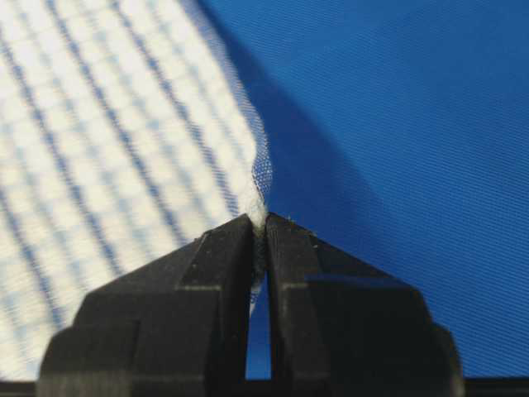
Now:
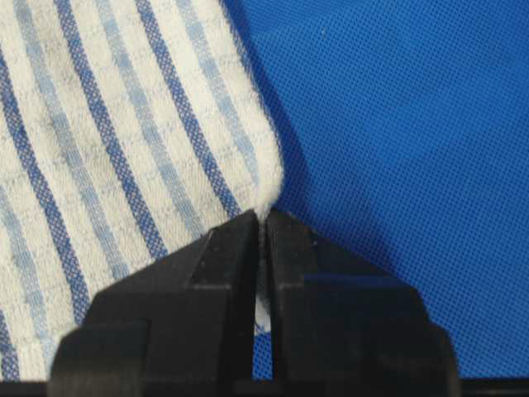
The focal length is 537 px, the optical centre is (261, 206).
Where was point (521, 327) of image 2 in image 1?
out of view
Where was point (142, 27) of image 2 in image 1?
out of view
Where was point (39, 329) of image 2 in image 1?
out of view
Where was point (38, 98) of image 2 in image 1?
out of view
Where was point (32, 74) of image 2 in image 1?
out of view
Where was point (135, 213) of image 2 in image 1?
out of view
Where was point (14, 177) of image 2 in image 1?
out of view
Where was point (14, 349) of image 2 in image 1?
out of view
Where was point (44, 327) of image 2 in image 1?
out of view
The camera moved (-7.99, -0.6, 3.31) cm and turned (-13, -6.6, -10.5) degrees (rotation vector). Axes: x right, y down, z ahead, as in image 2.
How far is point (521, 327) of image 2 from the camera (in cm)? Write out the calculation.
In image 1: out of view, so can't triangulate
Depth ≈ 15.7 cm
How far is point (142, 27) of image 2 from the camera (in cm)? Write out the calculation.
In image 1: out of view, so can't triangulate
Depth ≈ 17.7 cm
